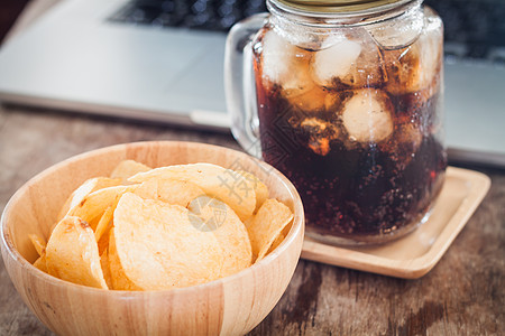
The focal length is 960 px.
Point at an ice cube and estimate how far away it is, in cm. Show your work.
Location: (415, 61)
Endpoints: (392, 93), (441, 21)
Size in the image = √((441 - 392)² + (93 - 21)²) = 87 px
Physical size ≈ 3.6 cm
Distance = focal length · physical size / size in the image = 960 · 3.6 / 87 = 39.7 cm
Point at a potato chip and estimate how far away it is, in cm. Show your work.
Location: (211, 184)
Endpoints: (130, 177), (255, 197)
Size in the image = √((255 - 130)² + (197 - 177)²) = 127 px
Physical size ≈ 5.0 cm
Distance = focal length · physical size / size in the image = 960 · 5.0 / 127 = 37.8 cm
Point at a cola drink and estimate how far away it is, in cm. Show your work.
Location: (356, 126)
Endpoints: (327, 36), (389, 238)
Size in the image = √((389 - 327)² + (238 - 36)²) = 211 px
Physical size ≈ 8.8 cm
Distance = focal length · physical size / size in the image = 960 · 8.8 / 211 = 40.0 cm
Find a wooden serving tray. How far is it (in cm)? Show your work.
Location: (419, 241)
Endpoints: (306, 259), (488, 187)
Size in the image = √((488 - 306)² + (259 - 187)²) = 196 px
Physical size ≈ 8.7 cm
Distance = focal length · physical size / size in the image = 960 · 8.7 / 196 = 42.6 cm
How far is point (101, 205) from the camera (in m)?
0.370
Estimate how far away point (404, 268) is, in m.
0.402
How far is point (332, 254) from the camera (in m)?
0.414
